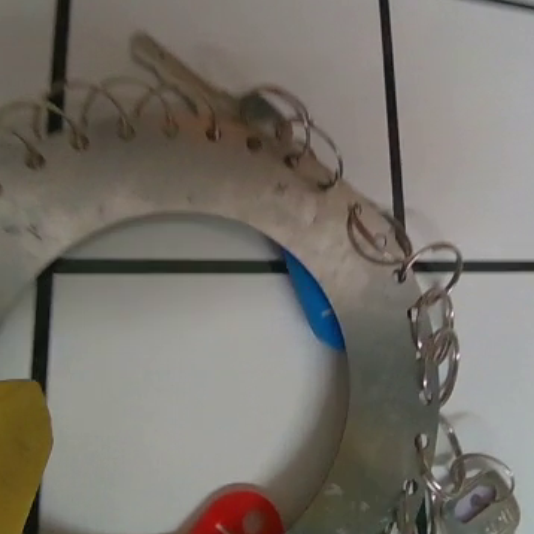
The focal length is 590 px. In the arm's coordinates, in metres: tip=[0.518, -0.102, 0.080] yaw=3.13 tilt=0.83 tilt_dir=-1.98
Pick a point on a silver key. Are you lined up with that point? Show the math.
Silver key: pixel (481, 507)
Where the gripper would land if lowered vertically: (236, 392)
Gap right in the picture ≈ 0.074 m
Gap up in the picture ≈ -0.034 m
Picture right, in the arm's axes = (cos(yaw), sin(yaw)) = (cos(3.13), sin(3.13)) = (-1.000, 0.012)
Picture up, in the arm's axes = (-sin(yaw), cos(yaw)) = (-0.012, -1.000)
Move = gap right × picture right + gap up × picture up = 0.074 × (-1.000, 0.012) + (-0.034) × (-0.012, -1.000) = (-0.074, 0.035) m
Goal = tip + move = (0.518, -0.102) + (-0.074, 0.035) = (0.444, -0.067) m
Length of the move = √((-0.074)² + 0.035²) = 0.082 m
Lined up (within 0.02 m)? 0.082 ≥ 0.02, so no
